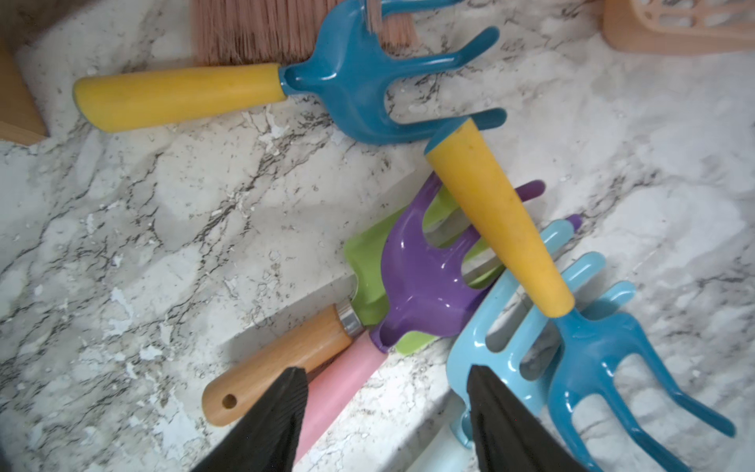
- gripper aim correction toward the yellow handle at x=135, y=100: 0.124 meters to the left, then 0.085 meters up
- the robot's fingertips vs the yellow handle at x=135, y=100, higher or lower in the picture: lower
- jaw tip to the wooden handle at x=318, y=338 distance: 0.050 meters
